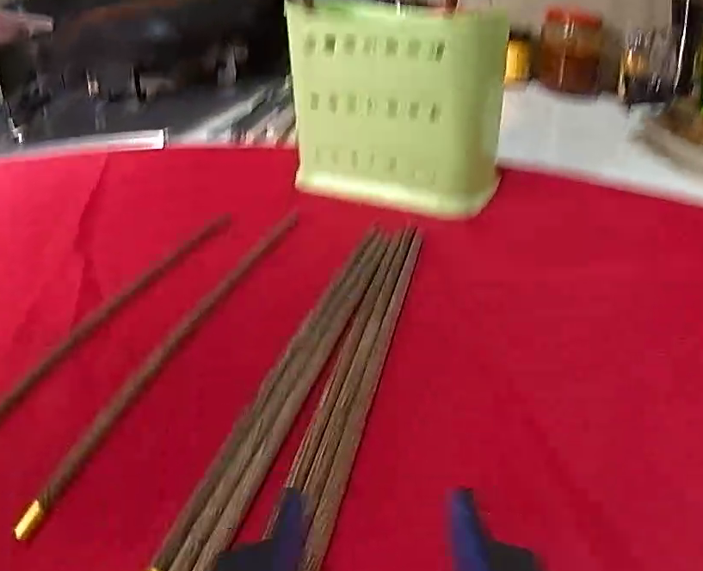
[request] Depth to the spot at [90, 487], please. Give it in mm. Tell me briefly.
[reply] Approximately 175 mm.
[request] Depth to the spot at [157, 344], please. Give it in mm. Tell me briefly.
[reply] Approximately 243 mm.
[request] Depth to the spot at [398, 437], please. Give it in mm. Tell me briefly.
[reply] Approximately 191 mm.
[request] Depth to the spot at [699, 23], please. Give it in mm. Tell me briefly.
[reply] Approximately 589 mm.
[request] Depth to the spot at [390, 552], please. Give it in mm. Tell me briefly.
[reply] Approximately 151 mm.
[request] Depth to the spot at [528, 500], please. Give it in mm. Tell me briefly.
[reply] Approximately 164 mm.
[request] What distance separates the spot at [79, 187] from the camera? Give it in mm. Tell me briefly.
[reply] About 438 mm.
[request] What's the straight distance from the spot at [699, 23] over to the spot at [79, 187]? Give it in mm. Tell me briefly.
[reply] Just about 821 mm.
